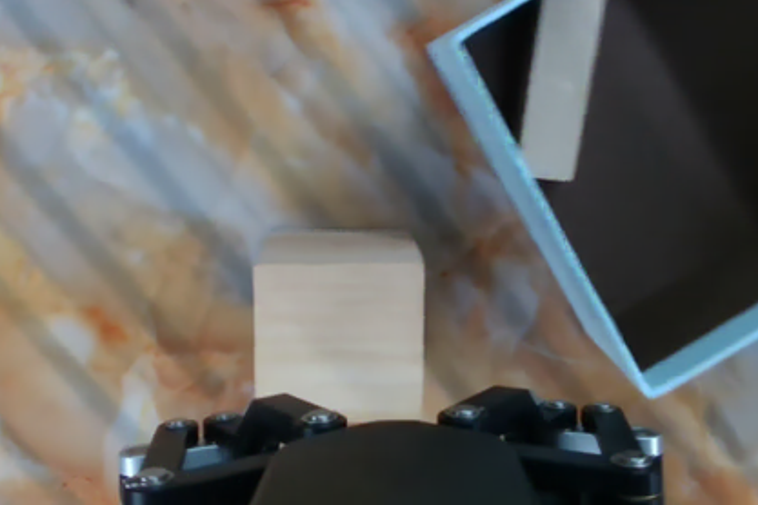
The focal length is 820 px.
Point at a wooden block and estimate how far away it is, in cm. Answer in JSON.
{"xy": [337, 278], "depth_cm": 28.5}
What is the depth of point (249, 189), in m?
0.338
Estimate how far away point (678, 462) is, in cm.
37.3
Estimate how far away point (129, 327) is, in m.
0.343
